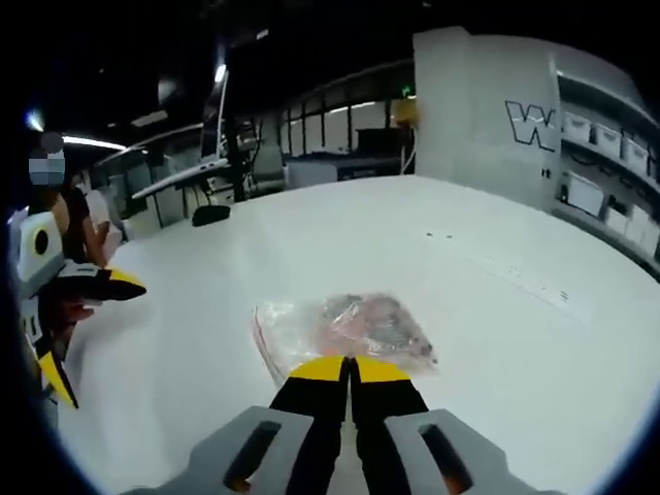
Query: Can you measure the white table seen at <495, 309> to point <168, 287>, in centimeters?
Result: about 37.4 centimeters
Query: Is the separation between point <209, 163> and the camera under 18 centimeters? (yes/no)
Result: no
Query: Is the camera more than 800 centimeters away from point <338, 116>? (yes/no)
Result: no
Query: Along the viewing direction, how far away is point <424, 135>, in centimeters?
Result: about 205.7 centimeters
